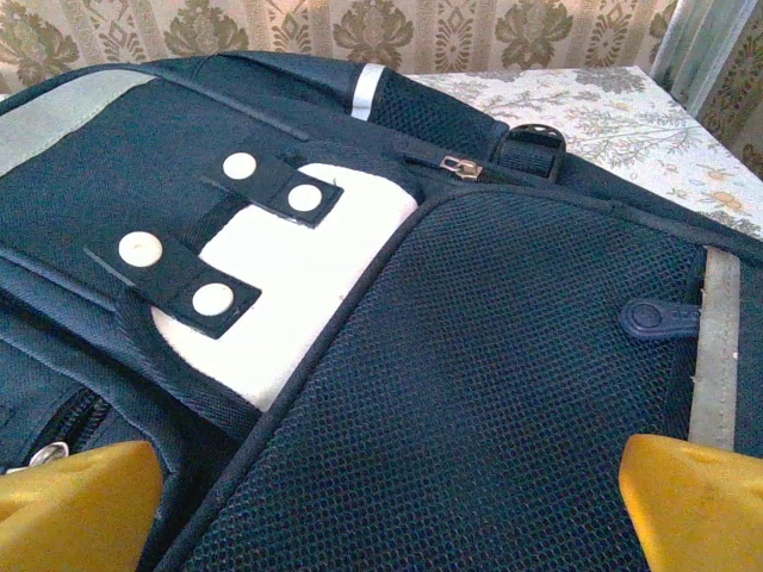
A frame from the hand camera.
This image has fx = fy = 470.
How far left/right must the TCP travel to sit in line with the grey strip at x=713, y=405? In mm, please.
Right 85 millimeters.

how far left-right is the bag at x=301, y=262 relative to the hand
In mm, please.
Left 32 millimeters.

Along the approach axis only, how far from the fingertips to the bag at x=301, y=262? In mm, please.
91 millimeters.

